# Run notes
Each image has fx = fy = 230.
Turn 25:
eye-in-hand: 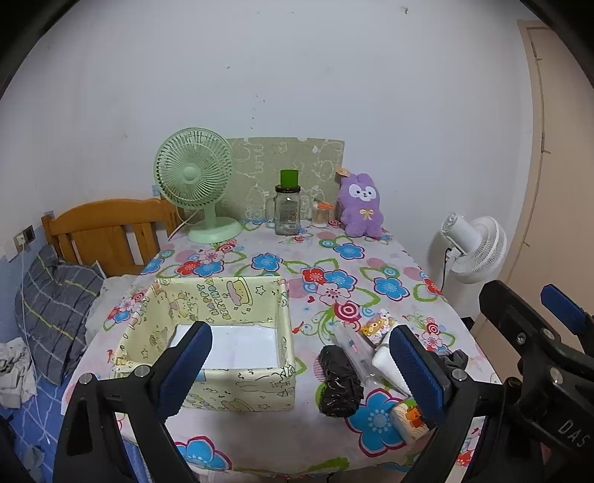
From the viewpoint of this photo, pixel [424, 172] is seventy-four centimetres away.
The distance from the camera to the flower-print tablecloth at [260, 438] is twenty centimetres.
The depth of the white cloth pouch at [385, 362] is twenty-four centimetres.
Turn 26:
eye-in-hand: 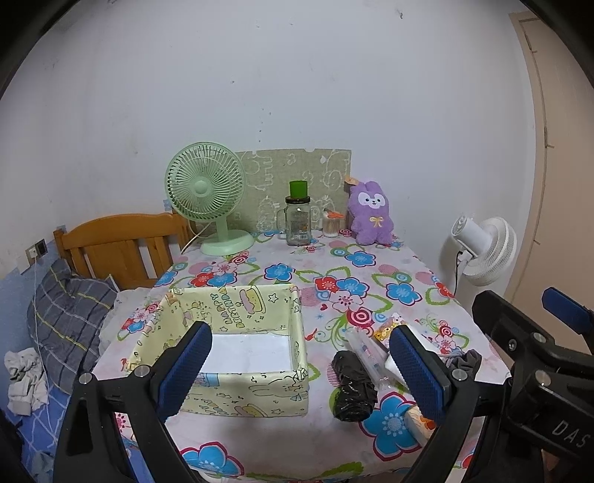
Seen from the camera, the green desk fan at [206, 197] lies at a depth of fifty-two centimetres.
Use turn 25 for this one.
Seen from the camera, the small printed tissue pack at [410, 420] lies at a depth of nineteen centimetres.
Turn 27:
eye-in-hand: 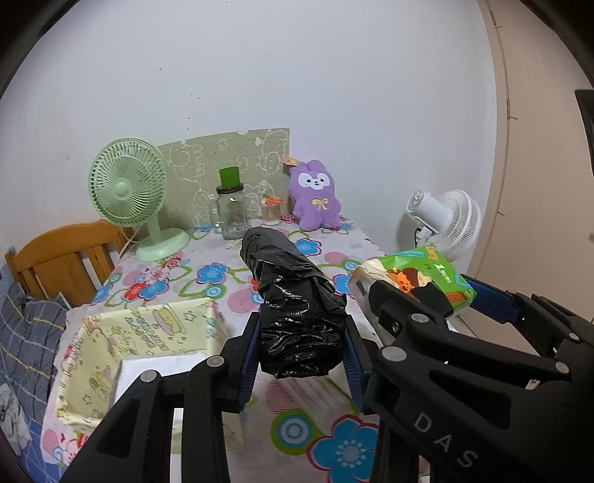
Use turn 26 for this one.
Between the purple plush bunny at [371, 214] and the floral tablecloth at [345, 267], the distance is twenty-two centimetres.
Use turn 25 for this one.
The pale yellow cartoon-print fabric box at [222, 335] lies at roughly thirty-three centimetres from the camera.
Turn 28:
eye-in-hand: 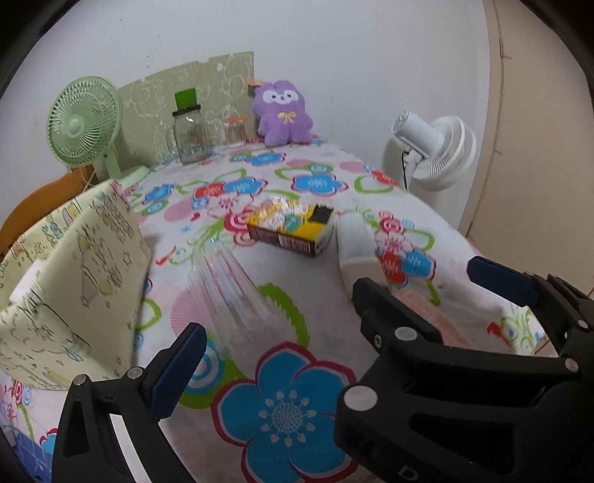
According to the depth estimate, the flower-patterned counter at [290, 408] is eleven centimetres from the camera.
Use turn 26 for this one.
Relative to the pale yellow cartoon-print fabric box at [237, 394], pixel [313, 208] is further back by fifty-nine centimetres.
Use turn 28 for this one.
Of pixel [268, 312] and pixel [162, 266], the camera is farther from pixel [162, 266].
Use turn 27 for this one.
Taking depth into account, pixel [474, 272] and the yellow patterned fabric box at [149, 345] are one hundred forty-eight centimetres apart.
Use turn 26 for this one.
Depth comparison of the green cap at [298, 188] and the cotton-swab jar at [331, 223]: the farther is the cotton-swab jar.
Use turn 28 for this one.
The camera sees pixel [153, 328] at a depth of fifteen centimetres.
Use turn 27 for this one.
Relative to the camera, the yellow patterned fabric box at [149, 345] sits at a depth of twenty-four centimetres.
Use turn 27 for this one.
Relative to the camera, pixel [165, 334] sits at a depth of twenty-four centimetres.
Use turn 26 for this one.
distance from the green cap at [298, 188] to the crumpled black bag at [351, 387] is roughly fifty-three centimetres
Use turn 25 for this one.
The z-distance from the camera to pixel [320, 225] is seventy-five centimetres.
